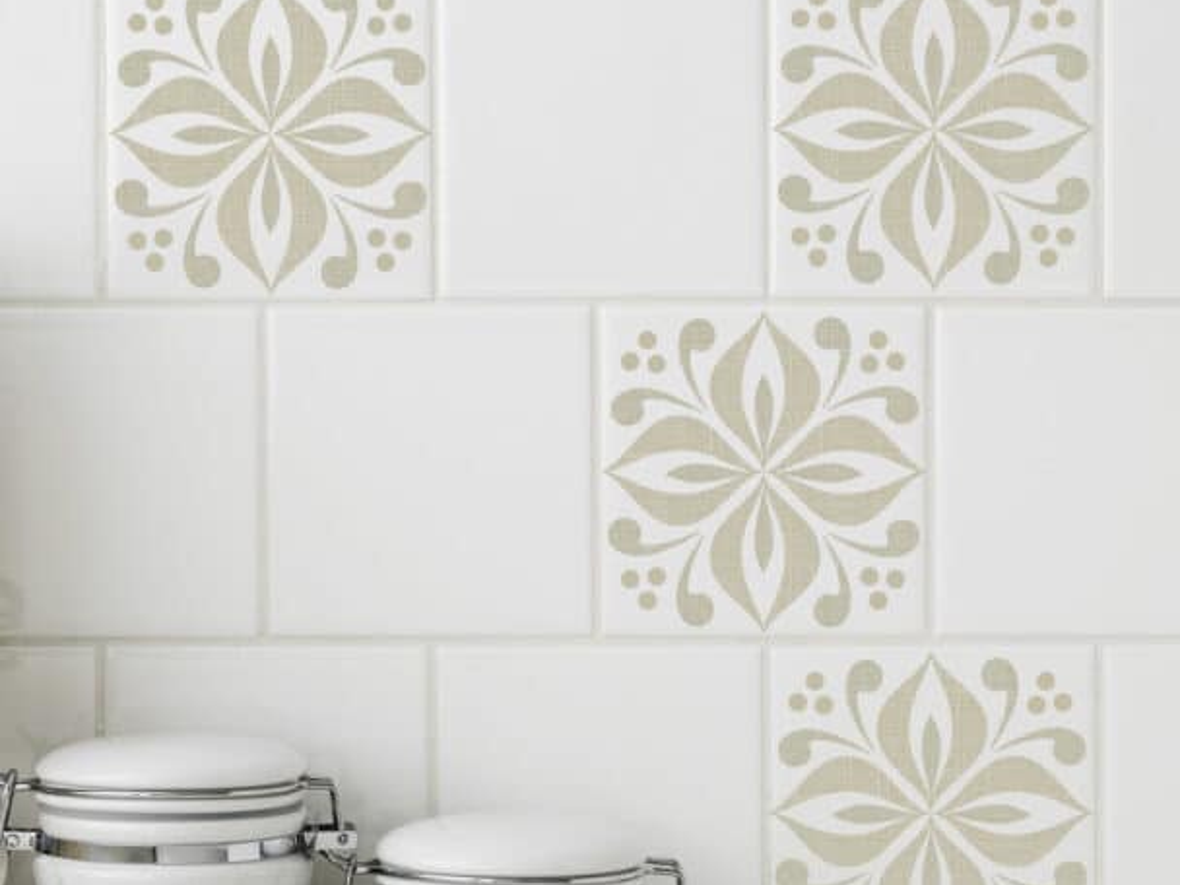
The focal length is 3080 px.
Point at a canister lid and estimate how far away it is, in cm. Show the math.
Position in the image: (509, 847)
Endpoints: (377, 851), (639, 845)
Apparent span = √((639 − 377)² + (851 − 845)²) = 262 px
Real span ≈ 10.3 cm
Depth = focal length × real span / apparent span = 3080 × 10.3 / 262 = 121.1 cm
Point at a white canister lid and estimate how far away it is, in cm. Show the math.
Position in the image: (171, 788)
Endpoints: (33, 790), (303, 786)
Apparent span = √((303 − 33)² + (790 − 786)²) = 270 px
Real span ≈ 10.6 cm
Depth = focal length × real span / apparent span = 3080 × 10.6 / 270 = 120.9 cm
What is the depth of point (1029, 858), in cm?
131.0
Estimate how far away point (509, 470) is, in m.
1.30
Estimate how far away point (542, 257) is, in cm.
129.9
